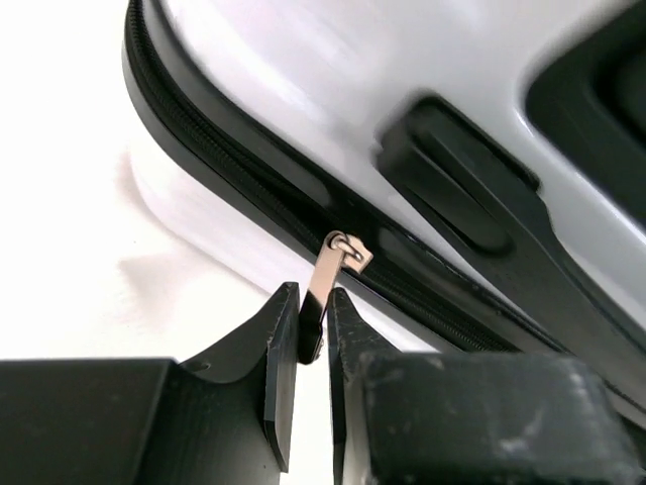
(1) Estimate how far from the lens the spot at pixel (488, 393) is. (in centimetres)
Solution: About 3.2 centimetres.
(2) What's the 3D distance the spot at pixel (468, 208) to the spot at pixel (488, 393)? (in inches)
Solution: About 3.0 inches.
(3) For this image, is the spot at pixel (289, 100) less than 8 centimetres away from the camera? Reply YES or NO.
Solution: NO.
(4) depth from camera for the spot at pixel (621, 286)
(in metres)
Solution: About 0.114 metres.
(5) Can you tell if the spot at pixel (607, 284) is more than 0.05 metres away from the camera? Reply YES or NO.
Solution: YES.
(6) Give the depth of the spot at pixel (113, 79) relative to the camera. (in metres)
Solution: About 0.252 metres.
